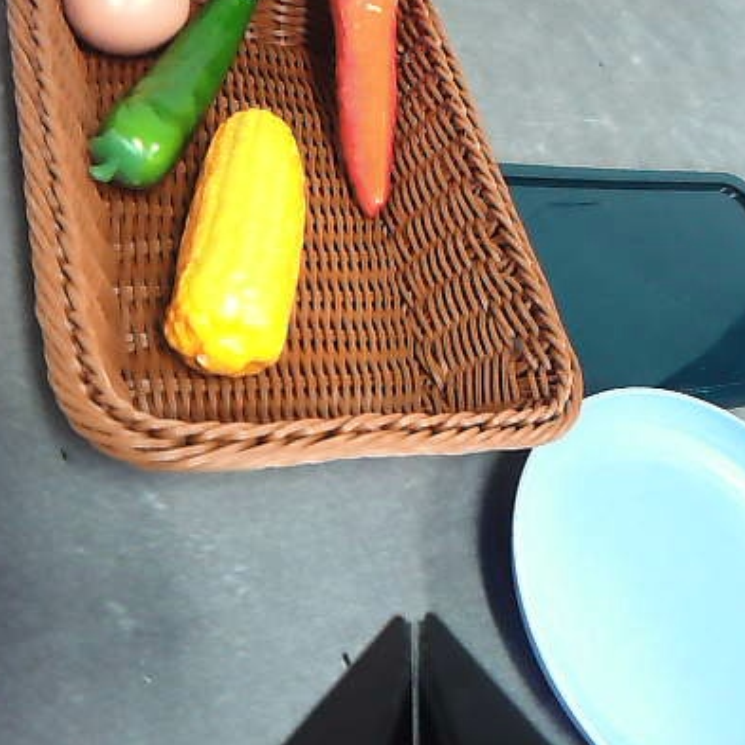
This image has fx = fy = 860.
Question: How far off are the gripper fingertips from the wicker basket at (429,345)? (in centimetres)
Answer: 27.4

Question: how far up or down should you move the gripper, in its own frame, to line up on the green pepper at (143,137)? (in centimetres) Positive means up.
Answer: 6.0

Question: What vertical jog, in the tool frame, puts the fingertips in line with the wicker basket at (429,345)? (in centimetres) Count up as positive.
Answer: -2.9

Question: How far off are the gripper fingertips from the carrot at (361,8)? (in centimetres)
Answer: 37.2

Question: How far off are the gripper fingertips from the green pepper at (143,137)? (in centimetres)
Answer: 28.9

